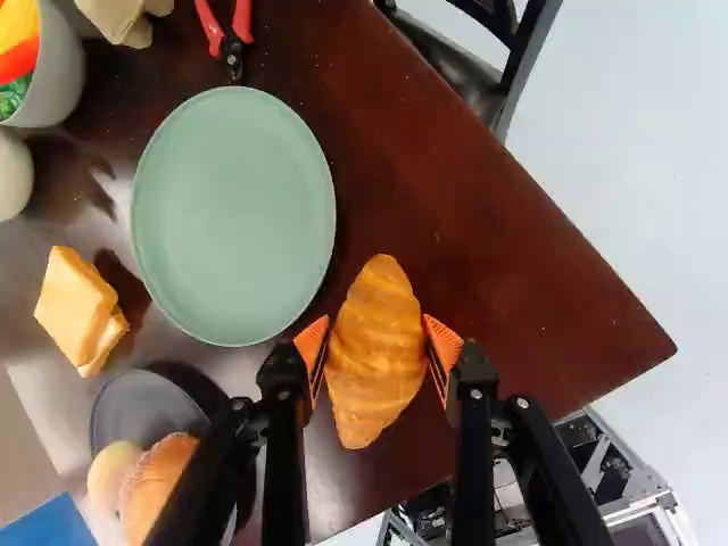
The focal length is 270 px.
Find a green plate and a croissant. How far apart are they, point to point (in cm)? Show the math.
Green plate: pixel (233, 205), depth: about 28.0 cm
Croissant: pixel (375, 369), depth: about 15.8 cm
Offset in the image plane: about 19.7 cm
Depth offset = 28.0 - 15.8 = 12.2 cm
Straight-line distance = sqrt(offset in the image plane^2 + depth offset^2) = sqrt(19.7^2 + 12.2^2) = 23.2 cm
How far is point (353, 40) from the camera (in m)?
0.239
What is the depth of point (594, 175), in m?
0.807
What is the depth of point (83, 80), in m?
0.327
